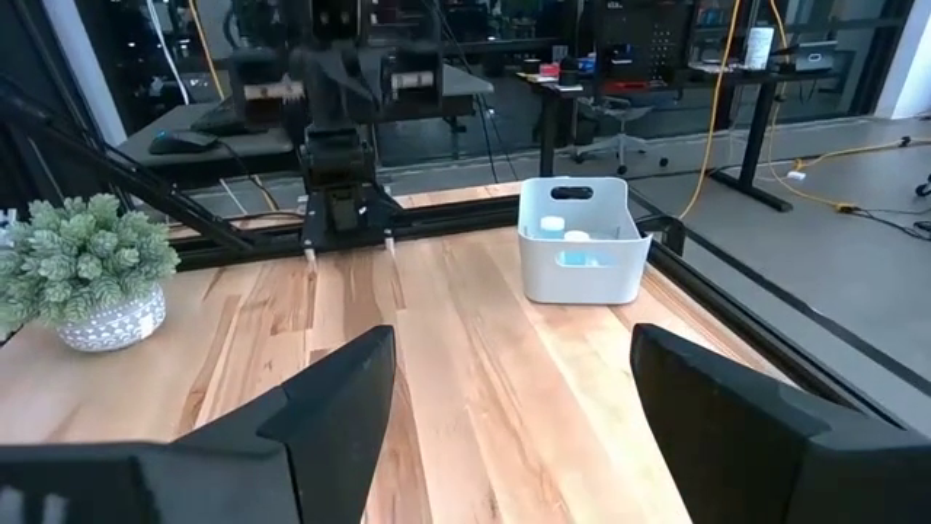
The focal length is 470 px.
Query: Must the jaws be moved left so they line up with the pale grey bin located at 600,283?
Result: nope
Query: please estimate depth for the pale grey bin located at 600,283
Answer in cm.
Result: 50
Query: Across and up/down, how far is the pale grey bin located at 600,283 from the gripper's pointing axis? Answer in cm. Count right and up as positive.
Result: (12, -14)
